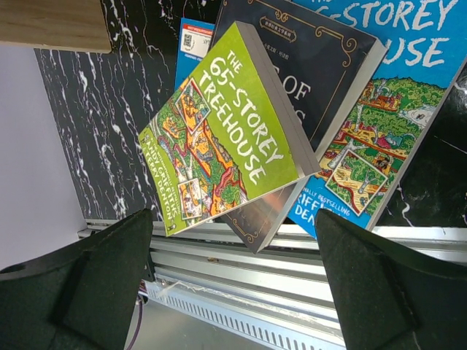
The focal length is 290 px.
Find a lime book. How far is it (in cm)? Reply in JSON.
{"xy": [226, 142], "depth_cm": 24.4}
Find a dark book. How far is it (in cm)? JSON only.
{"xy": [325, 60], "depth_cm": 19.0}
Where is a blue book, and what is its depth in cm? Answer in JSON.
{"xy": [363, 163], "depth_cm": 21.5}
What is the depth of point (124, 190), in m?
0.553
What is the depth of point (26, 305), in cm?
6.0
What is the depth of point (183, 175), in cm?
29.8
